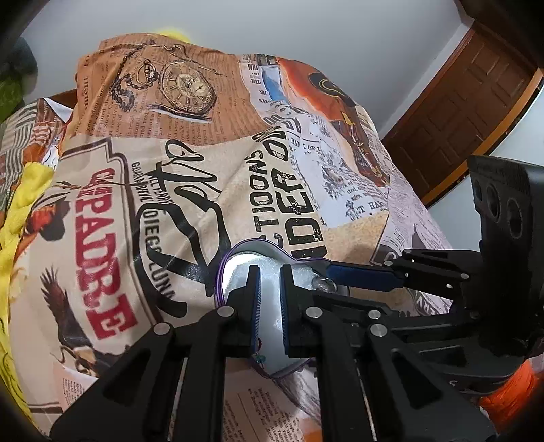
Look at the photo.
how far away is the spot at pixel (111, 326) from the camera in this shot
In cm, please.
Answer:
Around 9.9 centimeters.
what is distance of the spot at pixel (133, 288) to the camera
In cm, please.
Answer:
12.1 centimeters or so.
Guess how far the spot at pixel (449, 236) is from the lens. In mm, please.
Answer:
I'd estimate 895 millimeters.
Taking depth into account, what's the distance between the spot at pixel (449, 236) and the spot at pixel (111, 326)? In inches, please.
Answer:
The distance is about 55.2 inches.
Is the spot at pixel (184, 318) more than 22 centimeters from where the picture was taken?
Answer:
Nope.
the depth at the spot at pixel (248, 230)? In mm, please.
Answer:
184 millimeters, roughly.
